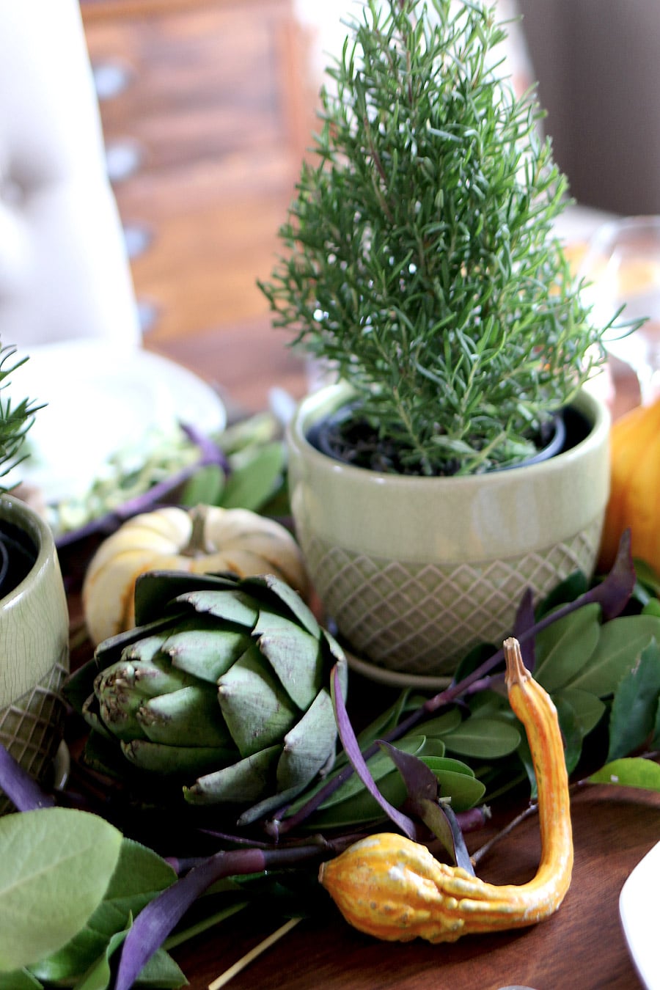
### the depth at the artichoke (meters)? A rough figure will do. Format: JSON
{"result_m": 0.57}

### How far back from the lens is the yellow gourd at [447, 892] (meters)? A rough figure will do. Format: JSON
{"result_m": 0.54}

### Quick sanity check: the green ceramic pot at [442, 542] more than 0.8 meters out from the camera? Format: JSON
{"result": false}

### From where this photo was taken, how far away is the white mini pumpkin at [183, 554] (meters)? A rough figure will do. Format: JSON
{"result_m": 0.73}

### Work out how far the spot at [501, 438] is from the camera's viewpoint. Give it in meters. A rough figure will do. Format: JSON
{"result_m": 0.63}

